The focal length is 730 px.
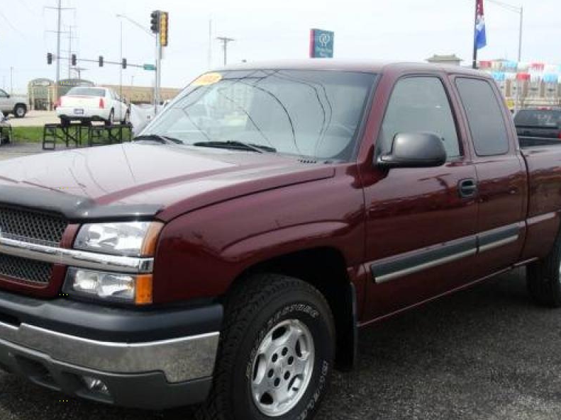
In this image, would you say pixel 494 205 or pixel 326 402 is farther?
pixel 494 205

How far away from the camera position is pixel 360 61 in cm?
444

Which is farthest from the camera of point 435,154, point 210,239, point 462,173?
point 462,173

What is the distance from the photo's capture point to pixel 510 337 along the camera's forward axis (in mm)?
5188

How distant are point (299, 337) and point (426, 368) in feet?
4.42

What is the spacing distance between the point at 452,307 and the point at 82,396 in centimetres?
373

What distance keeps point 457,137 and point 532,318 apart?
1.88 metres

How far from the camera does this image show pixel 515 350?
488 cm

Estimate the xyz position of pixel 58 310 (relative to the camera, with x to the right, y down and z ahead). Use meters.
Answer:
(-0.87, 0.39, 2.88)

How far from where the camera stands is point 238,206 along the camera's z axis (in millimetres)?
3111

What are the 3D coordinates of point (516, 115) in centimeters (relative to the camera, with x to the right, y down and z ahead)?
(671, -270, 2086)

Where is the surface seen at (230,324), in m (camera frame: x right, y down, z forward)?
(-0.21, 0.48, 3.09)

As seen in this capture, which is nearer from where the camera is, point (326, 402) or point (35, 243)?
point (35, 243)

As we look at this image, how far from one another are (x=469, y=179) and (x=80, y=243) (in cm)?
257

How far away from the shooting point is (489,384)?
4.24 meters

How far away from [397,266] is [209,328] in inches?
55.1

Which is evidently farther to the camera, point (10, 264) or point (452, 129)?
point (452, 129)

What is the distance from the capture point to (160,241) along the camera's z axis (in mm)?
2832

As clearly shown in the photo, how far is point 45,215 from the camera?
9.96ft

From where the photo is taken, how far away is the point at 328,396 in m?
3.99

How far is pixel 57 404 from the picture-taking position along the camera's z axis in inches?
148

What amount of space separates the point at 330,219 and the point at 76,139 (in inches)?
960

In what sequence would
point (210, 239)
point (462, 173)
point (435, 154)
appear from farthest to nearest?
point (462, 173)
point (435, 154)
point (210, 239)
